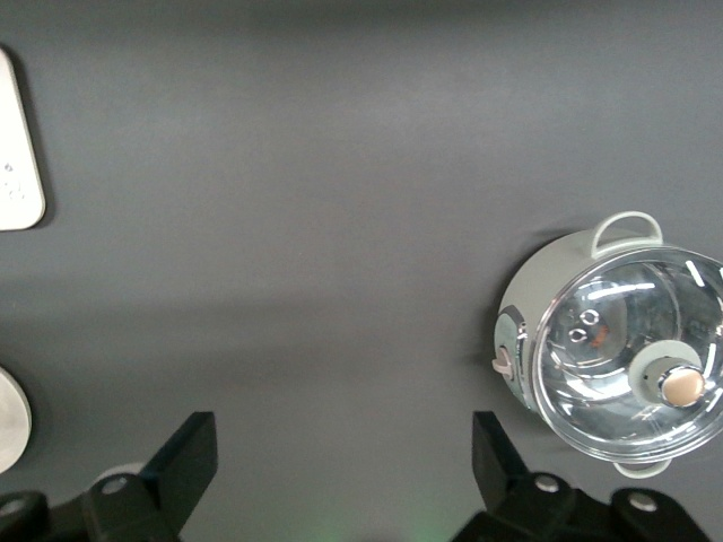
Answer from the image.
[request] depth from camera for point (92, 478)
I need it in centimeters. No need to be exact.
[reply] I'd estimate 63 cm.
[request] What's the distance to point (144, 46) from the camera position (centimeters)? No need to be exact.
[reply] That's 50 cm.
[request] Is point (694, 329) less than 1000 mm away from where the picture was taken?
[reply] yes
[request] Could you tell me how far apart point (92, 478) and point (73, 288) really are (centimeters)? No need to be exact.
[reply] roughly 29 cm
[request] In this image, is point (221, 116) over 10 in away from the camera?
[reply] yes
